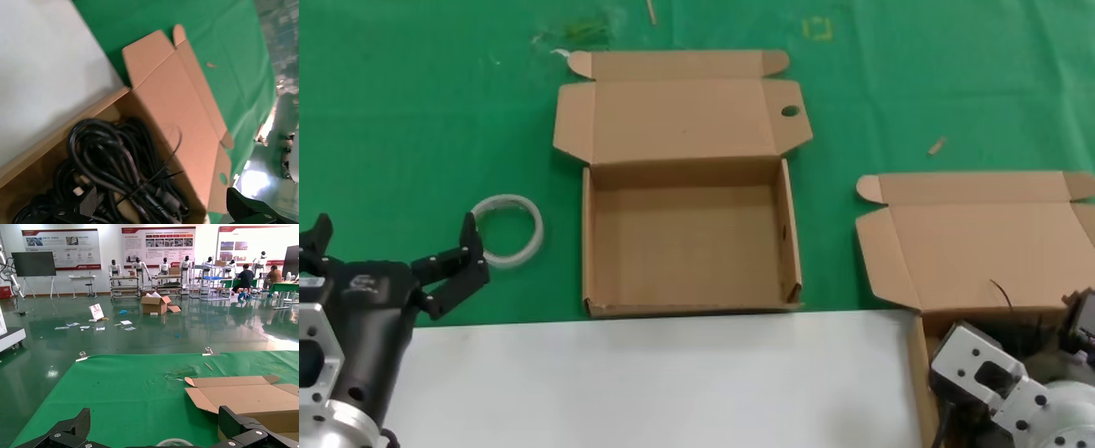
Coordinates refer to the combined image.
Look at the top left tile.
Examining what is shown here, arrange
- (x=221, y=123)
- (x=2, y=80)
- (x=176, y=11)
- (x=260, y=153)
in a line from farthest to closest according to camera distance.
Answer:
(x=260, y=153) → (x=221, y=123) → (x=176, y=11) → (x=2, y=80)

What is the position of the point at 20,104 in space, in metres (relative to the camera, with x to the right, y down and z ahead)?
(-0.139, -0.009, 0.194)

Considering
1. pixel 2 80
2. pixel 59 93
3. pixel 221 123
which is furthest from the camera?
pixel 221 123

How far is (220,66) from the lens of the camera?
0.455 m

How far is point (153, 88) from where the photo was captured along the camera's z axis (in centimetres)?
26.1

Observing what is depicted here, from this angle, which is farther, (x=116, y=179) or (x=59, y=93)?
(x=59, y=93)

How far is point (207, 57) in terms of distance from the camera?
424 millimetres

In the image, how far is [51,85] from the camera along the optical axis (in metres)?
0.213

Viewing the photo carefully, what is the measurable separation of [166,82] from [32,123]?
0.624 feet

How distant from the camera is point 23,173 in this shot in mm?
189

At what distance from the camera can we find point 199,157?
1.065 ft

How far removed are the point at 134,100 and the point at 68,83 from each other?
0.274 ft

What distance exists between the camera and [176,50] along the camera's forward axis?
0.350 metres

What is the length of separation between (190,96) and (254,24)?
0.447m

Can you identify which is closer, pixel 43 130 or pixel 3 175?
pixel 3 175

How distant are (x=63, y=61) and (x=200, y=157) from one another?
265 mm

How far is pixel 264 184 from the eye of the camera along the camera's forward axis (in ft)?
8.309

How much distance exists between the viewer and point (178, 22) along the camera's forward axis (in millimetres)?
366

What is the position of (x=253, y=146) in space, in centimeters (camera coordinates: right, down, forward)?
(31.3, 10.2, 54.9)

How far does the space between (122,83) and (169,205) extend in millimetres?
179

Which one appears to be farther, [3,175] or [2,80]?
[2,80]

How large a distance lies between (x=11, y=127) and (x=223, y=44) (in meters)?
0.479

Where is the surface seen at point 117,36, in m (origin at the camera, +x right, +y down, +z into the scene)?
(-0.050, -0.117, 0.276)
